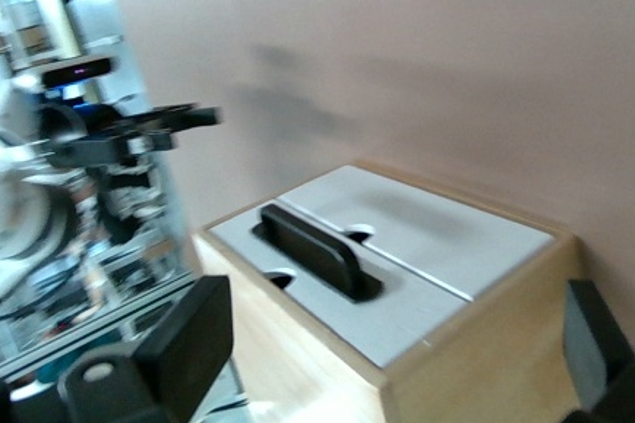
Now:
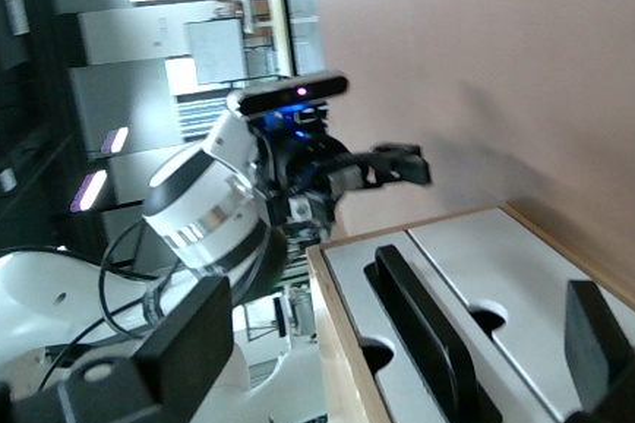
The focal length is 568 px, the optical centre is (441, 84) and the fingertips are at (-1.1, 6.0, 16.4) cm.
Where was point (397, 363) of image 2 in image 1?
[299, 279]
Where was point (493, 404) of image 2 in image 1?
[374, 278]
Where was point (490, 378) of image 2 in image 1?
[368, 265]
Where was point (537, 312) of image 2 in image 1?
[395, 221]
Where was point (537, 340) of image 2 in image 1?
[398, 237]
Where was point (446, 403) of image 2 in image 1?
[343, 287]
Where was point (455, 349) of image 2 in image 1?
[344, 251]
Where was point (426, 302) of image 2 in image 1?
[314, 231]
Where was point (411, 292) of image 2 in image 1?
[301, 227]
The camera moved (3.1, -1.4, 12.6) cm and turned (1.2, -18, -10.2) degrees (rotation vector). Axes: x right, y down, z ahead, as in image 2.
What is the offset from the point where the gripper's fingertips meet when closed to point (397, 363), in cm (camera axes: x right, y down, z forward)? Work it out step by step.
Same point in image 1: (299, 279)
Lens distortion: small
Corrected for the turn = (299, 279) rotated by (-1.2, 18, 10.2) degrees = (447, 273)
Disparity in y = 273 - 363 = -90 px
Pixels from centre = 273 - 84 = 189 px
Depth = (focal length · move down - pixels from centre · move ahead) / disparity = (568 · (-1.4) - 189 · 12.6) / (-90) = (-795.2 - 2381.4) / (-90) = -3176.6 / (-90) = 35.3 cm
Right of the camera ≈ -2.8 cm
Down from the camera ≈ 17.5 cm
From the fingertips = (right, down, depth) - fingertips = (-2.8, 17.5, 35.3) - (-1.1, 6.0, 16.4) = (-1.7, 11.5, 18.9) cm
Between the fingers? no
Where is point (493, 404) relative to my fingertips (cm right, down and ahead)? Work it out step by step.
Same point in image 1: (374, 278)
Lens distortion: small
Corrected for the turn = (374, 278) rotated by (-1.2, 18, 10.2) degrees = (518, 293)
Disparity in y = 293 - 404 = -111 px
Pixels from centre = 293 - 84 = 209 px
Depth = (focal length · move down - pixels from centre · move ahead) / disparity = (568 · (-1.4) - 209 · 12.6) / (-111) = (-795.2 - 2633.4) / (-111) = -3428.6 / (-111) = 30.9 cm
Right of the camera ≈ 2.9 cm
Down from the camera ≈ 17.6 cm
From the fingertips = (right, down, depth) - fingertips = (2.9, 17.6, 30.9) - (-1.1, 6.0, 16.4) = (4.0, 11.6, 14.5) cm
Between the fingers? no
